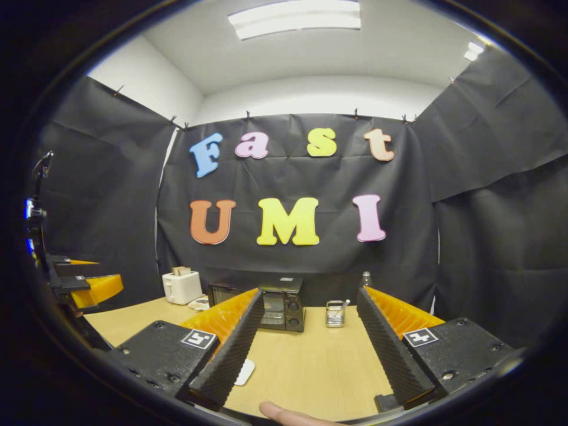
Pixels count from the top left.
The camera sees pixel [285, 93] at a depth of 1.74 metres.
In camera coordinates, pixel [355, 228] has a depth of 0.99 metres.
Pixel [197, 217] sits 1.15 metres from the camera.
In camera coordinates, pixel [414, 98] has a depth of 1.41 metres.
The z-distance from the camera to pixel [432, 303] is 0.74 metres.
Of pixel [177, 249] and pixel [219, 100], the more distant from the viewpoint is pixel [219, 100].
